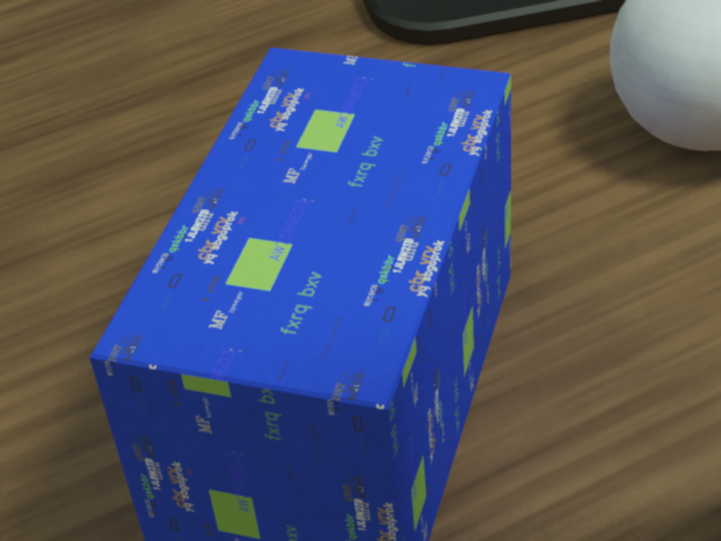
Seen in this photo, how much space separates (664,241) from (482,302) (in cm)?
8.2

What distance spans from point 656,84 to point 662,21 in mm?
20

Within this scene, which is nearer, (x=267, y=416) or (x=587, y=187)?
(x=267, y=416)

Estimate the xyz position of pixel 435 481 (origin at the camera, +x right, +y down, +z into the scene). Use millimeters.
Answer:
(20, 55, 361)

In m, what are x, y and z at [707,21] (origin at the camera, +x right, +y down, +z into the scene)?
(0.107, -0.077, 0.428)

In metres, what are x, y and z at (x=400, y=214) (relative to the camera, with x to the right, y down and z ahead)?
(0.010, -0.014, 0.342)

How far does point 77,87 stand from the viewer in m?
0.53

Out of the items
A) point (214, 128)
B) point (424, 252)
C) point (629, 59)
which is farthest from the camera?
point (214, 128)

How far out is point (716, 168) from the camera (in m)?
0.47

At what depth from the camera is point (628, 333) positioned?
0.41 m

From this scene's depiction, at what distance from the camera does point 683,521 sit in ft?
1.19

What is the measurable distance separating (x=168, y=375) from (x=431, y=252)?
2.72 inches

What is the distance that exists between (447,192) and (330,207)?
0.03 m

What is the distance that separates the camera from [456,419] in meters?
0.38

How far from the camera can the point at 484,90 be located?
37.6cm

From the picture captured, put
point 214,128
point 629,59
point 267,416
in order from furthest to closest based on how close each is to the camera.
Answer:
point 214,128, point 629,59, point 267,416

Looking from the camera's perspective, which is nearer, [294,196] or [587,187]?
[294,196]

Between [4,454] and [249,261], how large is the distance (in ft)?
0.37

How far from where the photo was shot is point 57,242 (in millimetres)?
463

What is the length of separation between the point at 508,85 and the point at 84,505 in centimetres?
16.4

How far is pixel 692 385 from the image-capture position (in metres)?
0.40

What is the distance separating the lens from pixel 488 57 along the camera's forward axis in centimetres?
52.3
